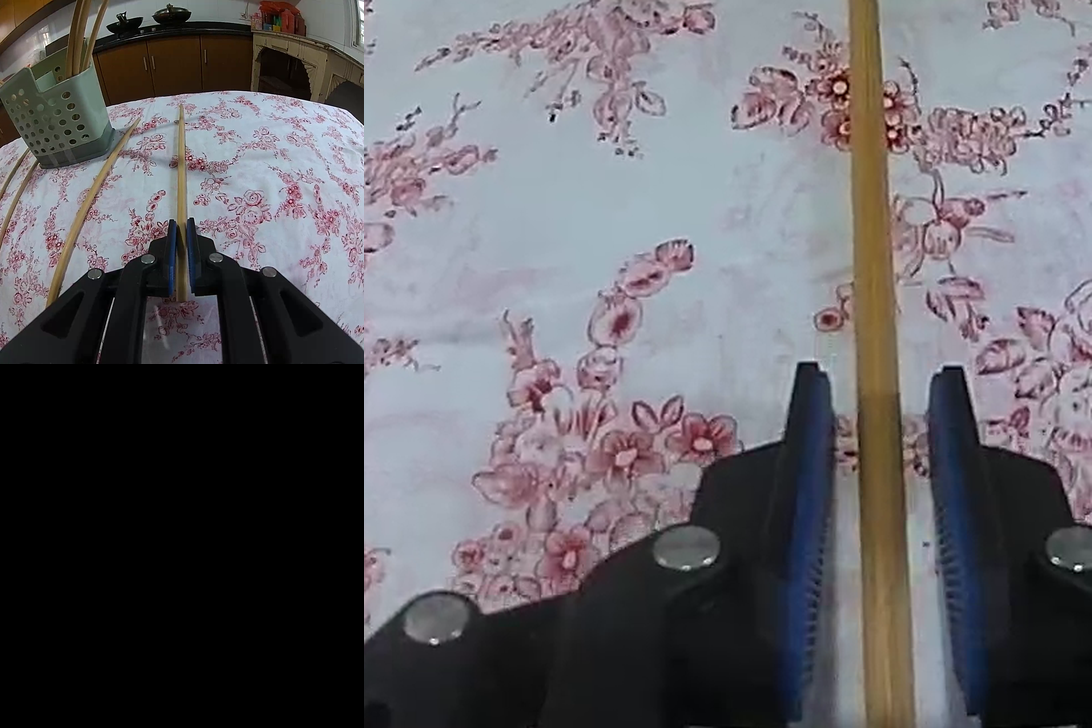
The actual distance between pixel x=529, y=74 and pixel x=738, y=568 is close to 133mm.
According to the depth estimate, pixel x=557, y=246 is 151mm from the camera.
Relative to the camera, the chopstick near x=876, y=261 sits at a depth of 144mm.
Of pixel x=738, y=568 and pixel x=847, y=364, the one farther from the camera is pixel x=847, y=364.
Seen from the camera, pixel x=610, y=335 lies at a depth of 142mm.
